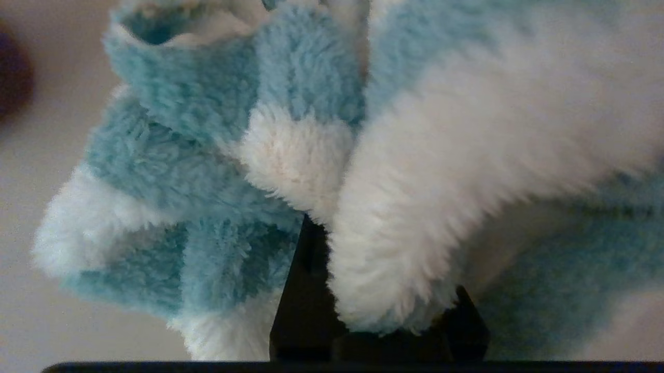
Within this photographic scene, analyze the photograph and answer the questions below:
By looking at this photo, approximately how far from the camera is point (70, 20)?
0.511ft

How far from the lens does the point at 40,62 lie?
0.491 feet

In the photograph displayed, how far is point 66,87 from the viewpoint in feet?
0.49

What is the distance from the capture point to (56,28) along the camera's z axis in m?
0.15

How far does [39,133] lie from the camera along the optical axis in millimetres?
143

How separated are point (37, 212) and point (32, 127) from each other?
0.04 metres

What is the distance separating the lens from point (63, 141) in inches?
5.63

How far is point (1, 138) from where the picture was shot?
0.14m

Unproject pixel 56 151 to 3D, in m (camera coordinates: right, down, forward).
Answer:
(-0.120, -0.016, 0.142)

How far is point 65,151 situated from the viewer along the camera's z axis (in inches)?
5.60

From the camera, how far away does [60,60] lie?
151mm

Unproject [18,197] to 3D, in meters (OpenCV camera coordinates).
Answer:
(-0.131, 0.004, 0.136)

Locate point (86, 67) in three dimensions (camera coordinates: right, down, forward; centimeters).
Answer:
(-11.4, -5.6, 15.1)
